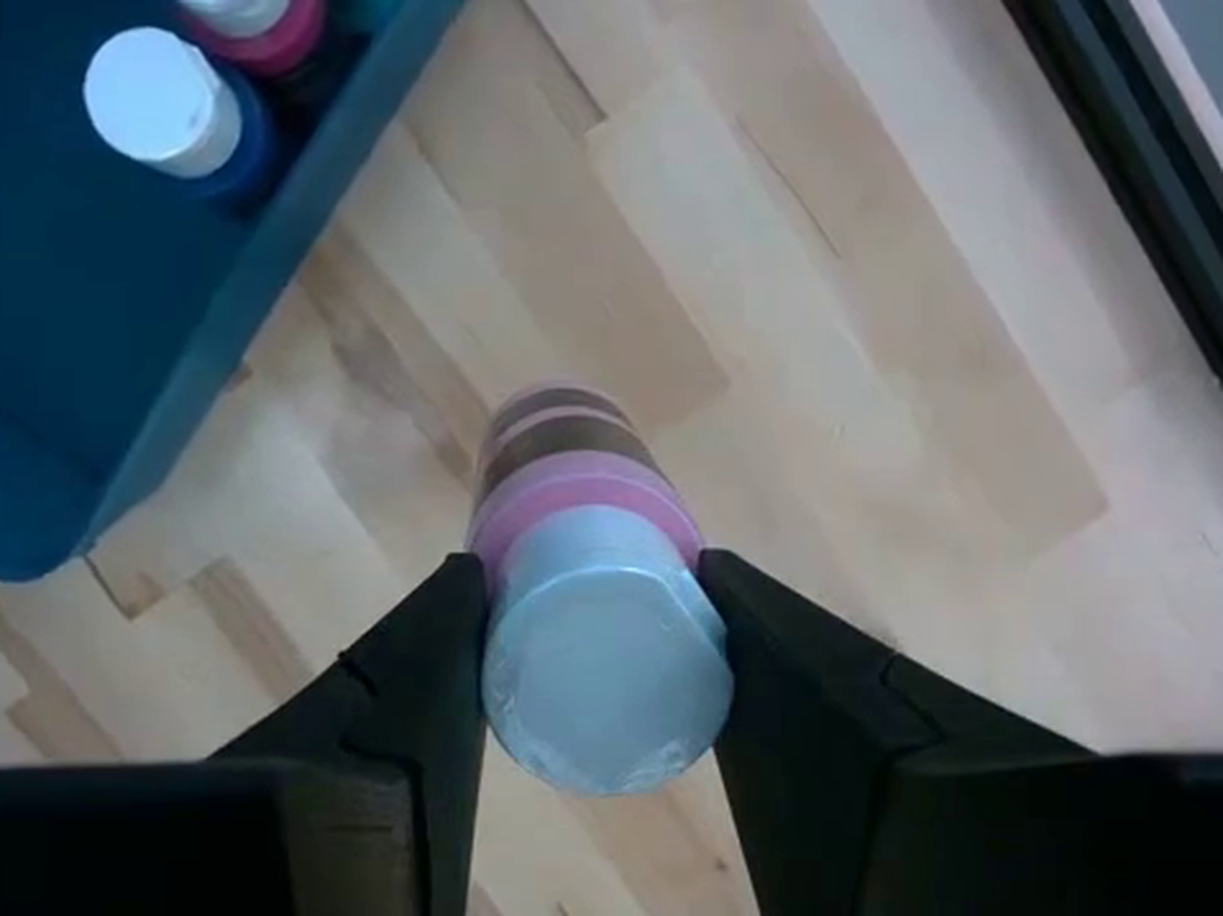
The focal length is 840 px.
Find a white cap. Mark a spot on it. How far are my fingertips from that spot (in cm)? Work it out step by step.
Where the fingertips would meet: at (611, 595), depth ~ 10.9 cm
White cap: at (162, 103), depth ~ 17.3 cm
Ahead = object depth - fingertip depth = 17.3 - 10.9 = 6.4 cm
Right of the fingertips ~ -8.8 cm
Down from the fingertips ~ -9.2 cm
Distance = sqrt(ahead**2 + right**2 + down**2) = sqrt(6.4**2 + (-8.8)**2 + (-9.2)**2) = 14.2 cm
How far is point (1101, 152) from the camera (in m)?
0.27
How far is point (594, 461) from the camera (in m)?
0.11
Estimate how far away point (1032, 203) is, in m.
0.28
